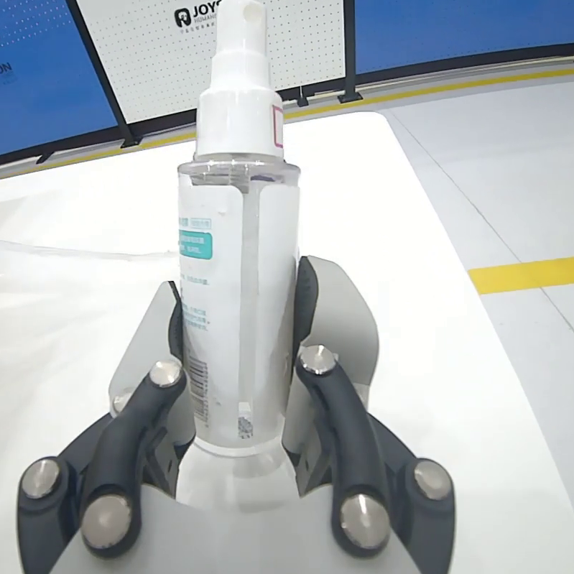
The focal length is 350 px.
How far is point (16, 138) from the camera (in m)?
2.347
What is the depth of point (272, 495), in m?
0.140
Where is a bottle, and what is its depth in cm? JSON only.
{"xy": [238, 189], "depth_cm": 9.3}
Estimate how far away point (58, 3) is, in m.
1.838
